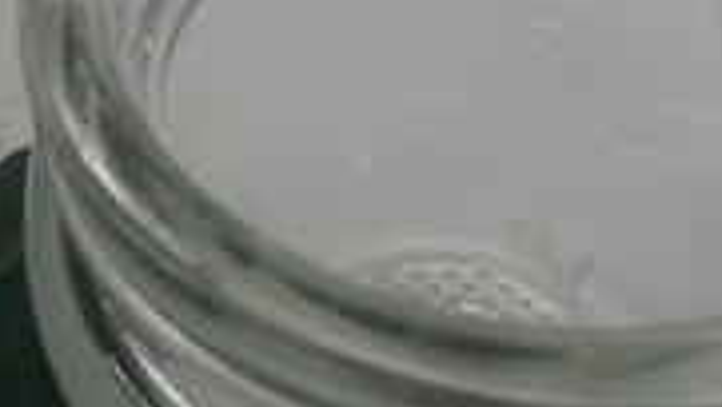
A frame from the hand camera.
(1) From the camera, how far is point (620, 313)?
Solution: around 0.186 metres
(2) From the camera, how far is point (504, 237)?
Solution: around 0.197 metres
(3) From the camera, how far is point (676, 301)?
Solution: around 0.189 metres
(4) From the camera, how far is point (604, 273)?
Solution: around 0.192 metres
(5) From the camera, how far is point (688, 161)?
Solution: around 0.206 metres
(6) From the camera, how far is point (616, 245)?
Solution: around 0.197 metres
